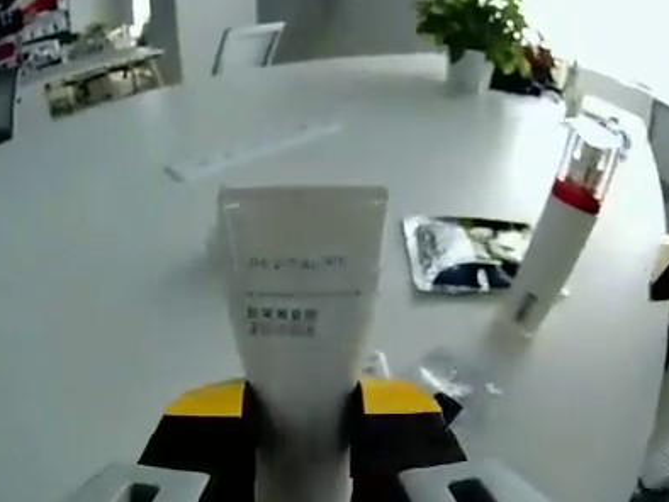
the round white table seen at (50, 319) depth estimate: 23.5 cm
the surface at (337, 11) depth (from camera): 238.2 cm
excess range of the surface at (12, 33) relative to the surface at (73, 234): 203.3 cm
